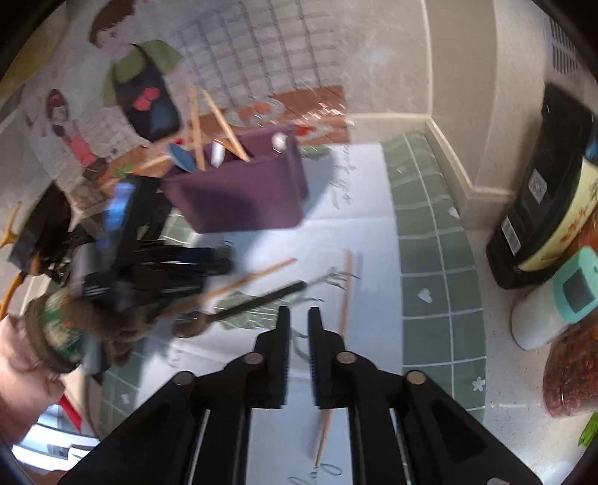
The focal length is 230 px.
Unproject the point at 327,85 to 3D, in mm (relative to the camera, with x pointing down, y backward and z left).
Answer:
(-274, -299, -48)

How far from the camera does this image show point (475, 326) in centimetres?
15.9

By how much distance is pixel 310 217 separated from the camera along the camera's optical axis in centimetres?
29.8

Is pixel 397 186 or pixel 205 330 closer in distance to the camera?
pixel 205 330

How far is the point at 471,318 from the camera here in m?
0.166

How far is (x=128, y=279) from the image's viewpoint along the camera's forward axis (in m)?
0.142

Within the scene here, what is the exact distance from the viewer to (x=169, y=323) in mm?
253

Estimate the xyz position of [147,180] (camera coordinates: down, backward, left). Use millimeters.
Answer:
(-56, -140, 114)

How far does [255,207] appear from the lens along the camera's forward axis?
10.63 inches

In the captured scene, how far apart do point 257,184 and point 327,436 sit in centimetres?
25.8

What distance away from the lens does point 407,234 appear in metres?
0.245

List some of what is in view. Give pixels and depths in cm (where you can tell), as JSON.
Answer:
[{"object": "purple plastic utensil caddy", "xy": [239, 194], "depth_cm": 25.5}, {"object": "dark sauce bottle", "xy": [549, 194]}, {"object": "cartoon cook sticker", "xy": [146, 90], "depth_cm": 30.4}, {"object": "green-and-white checked mat", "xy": [434, 261], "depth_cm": 21.5}]

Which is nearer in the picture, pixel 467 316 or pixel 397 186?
pixel 467 316

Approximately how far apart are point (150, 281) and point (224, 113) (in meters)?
0.358

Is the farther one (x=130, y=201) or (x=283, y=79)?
(x=283, y=79)

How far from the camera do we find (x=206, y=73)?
290 millimetres

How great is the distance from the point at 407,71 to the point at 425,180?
0.616 ft

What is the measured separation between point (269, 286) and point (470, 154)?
282 millimetres
